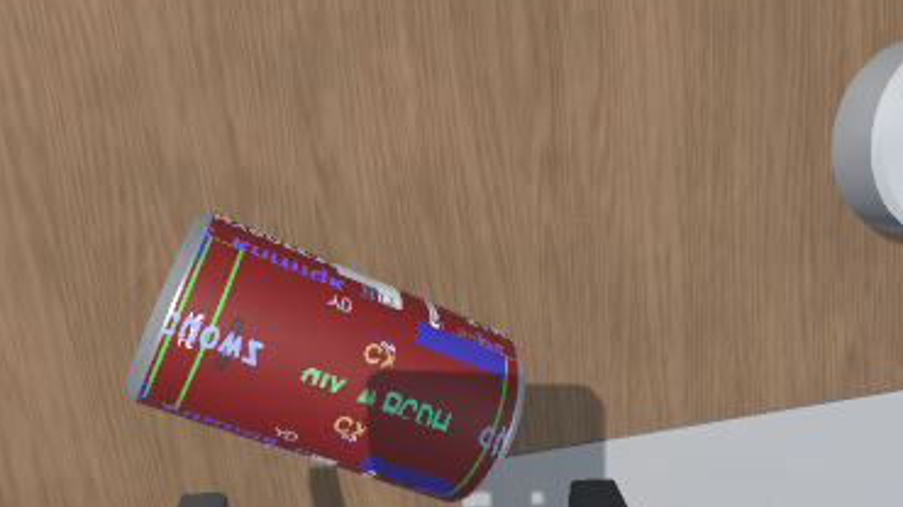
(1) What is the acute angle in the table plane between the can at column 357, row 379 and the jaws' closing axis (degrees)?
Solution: 26 deg
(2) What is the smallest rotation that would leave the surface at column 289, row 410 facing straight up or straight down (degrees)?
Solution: 21 deg
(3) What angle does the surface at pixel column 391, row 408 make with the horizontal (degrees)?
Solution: 1 deg
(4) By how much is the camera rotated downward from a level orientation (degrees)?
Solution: 71 deg
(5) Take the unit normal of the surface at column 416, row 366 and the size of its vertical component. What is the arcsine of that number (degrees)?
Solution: 63 deg
